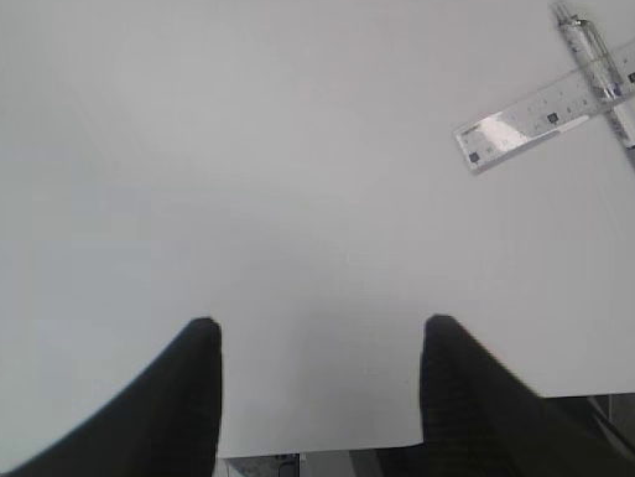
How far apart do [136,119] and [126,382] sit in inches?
5.94

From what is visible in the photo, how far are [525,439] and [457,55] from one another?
0.306 meters

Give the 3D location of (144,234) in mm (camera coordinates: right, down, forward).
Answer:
(-99, -2, 348)

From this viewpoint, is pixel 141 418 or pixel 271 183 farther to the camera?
pixel 271 183

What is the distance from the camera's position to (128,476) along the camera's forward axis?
70 millimetres

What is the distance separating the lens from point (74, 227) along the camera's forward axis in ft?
1.129

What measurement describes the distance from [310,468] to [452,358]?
2.617ft

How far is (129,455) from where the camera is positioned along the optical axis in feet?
0.246

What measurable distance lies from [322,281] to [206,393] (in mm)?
255

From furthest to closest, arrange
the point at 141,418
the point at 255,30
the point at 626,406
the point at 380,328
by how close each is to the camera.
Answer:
the point at 626,406 → the point at 380,328 → the point at 255,30 → the point at 141,418

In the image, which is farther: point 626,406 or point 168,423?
point 626,406

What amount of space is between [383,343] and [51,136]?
0.224m

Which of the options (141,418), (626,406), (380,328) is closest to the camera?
(141,418)

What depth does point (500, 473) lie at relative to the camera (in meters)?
0.078

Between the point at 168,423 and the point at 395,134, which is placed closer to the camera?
the point at 168,423

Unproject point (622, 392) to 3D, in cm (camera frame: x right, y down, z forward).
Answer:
(18.6, 9.3, 38.3)

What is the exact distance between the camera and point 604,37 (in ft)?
1.164

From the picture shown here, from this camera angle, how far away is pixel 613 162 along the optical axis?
365 mm

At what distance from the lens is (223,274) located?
1.162ft

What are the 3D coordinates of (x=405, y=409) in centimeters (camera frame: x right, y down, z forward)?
(5.2, 10.2, 37.3)

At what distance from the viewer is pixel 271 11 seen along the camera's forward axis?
1.109 feet

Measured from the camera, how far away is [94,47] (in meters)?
0.333

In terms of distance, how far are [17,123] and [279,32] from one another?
154mm
